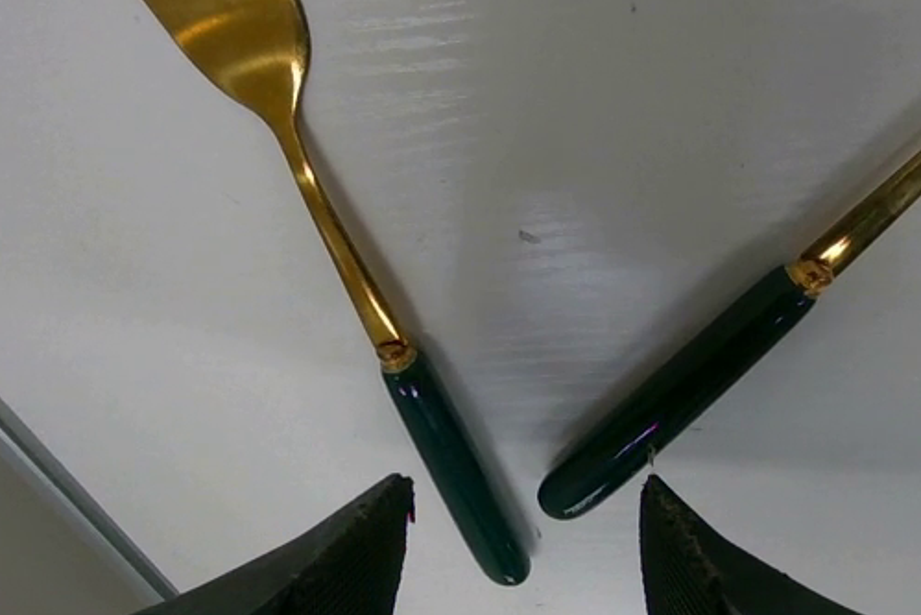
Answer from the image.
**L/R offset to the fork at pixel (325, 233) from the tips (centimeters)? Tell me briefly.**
Roughly 3.7cm to the left for the fork at pixel (325, 233).

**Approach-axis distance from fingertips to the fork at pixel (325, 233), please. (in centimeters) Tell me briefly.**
Around 3.0cm to go.

